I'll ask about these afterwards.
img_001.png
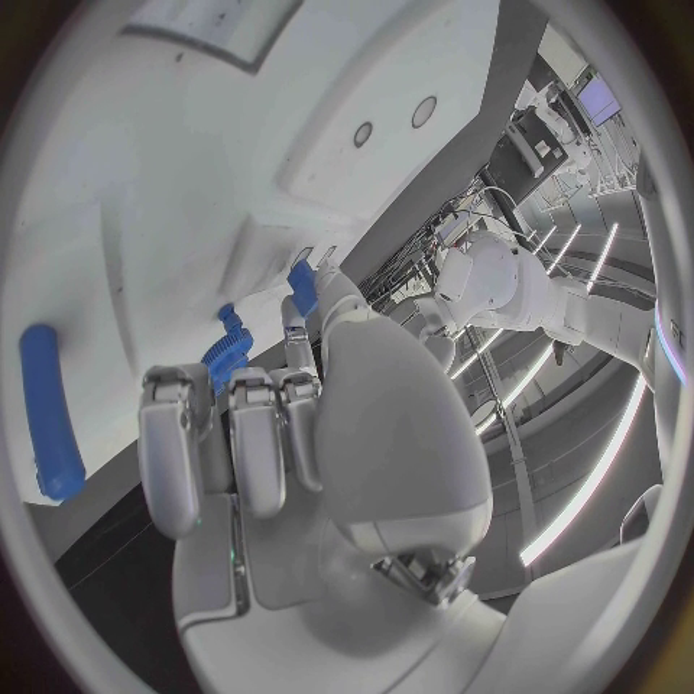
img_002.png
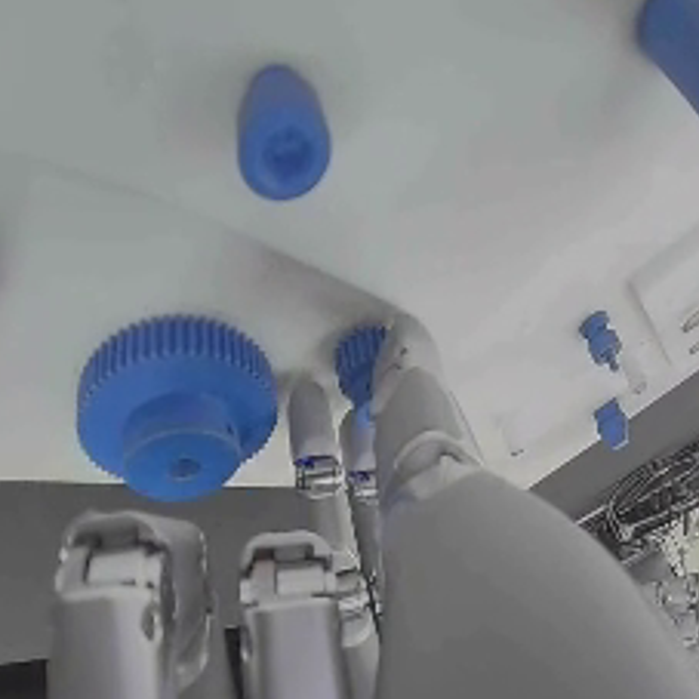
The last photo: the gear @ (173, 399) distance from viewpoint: 11.2 centimetres
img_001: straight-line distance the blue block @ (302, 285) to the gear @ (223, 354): 9.3 centimetres
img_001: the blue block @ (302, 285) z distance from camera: 13.0 centimetres
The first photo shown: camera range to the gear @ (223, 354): 15.8 centimetres
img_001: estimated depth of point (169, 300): 7.8 centimetres
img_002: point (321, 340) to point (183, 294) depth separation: 2.5 centimetres
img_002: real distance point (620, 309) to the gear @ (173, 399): 16.9 centimetres
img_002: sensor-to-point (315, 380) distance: 14.4 centimetres
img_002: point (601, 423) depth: 22.7 centimetres
